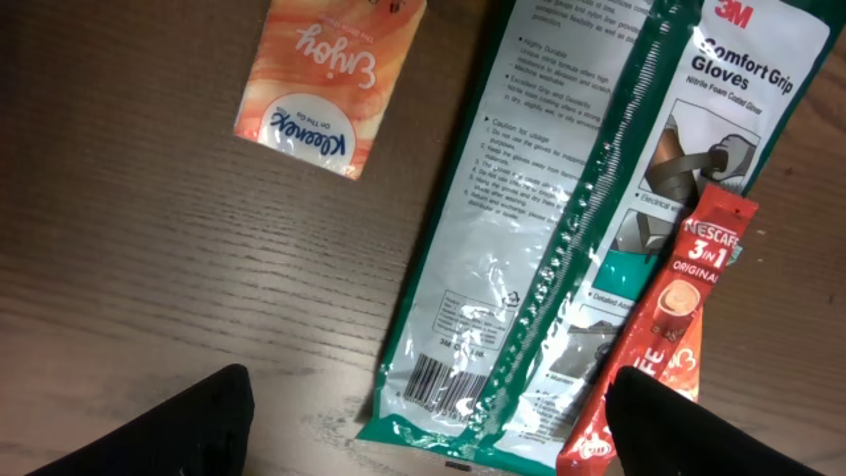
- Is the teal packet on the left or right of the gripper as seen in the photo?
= right
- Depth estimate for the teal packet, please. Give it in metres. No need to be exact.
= 0.20
